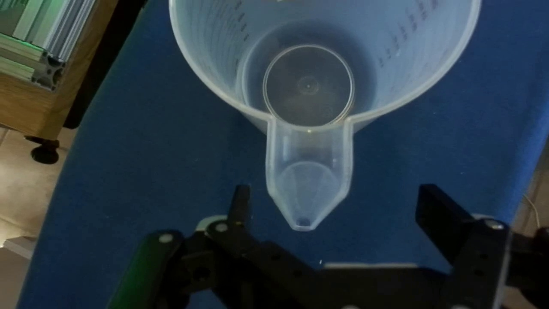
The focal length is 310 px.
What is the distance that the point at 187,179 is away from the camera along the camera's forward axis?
0.242 meters

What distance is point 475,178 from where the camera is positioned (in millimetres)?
239

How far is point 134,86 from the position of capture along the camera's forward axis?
0.250 metres

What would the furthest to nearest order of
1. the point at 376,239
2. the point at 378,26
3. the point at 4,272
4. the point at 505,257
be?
the point at 4,272 > the point at 376,239 > the point at 378,26 > the point at 505,257

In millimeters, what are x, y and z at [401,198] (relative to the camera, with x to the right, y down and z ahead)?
(94, 32, 239)

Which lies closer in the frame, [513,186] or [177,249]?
[177,249]

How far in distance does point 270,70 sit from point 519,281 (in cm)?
20.0

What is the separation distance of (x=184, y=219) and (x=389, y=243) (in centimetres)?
15.5

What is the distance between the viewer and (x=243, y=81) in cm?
23.9

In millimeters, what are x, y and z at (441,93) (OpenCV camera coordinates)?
(130, -50, 247)

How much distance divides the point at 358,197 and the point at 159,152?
158 millimetres

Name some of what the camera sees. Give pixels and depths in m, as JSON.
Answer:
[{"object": "handle", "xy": [307, 185], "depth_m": 0.135}, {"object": "pitcher", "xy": [257, 52], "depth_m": 0.241}]

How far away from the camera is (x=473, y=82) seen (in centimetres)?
24.8

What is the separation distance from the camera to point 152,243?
4.08 inches

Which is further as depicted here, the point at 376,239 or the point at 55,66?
the point at 55,66

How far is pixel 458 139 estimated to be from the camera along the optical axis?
24.3 cm

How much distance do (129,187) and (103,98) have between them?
0.075 m

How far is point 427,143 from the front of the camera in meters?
0.243
